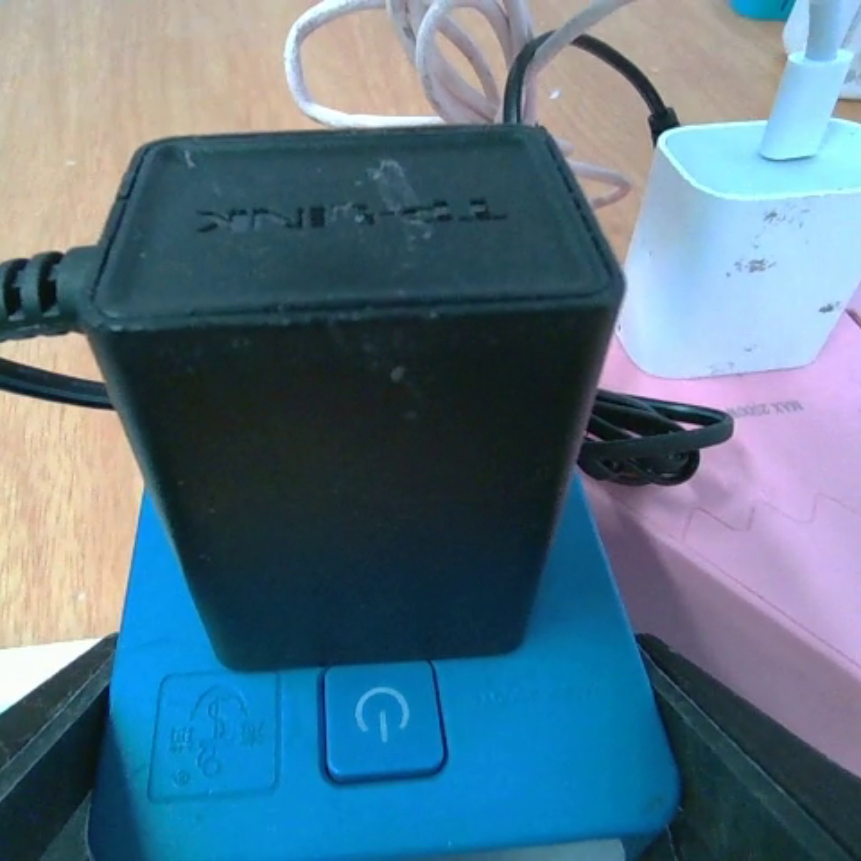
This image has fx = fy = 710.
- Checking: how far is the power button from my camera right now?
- 76 millimeters
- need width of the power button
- 12 millimeters
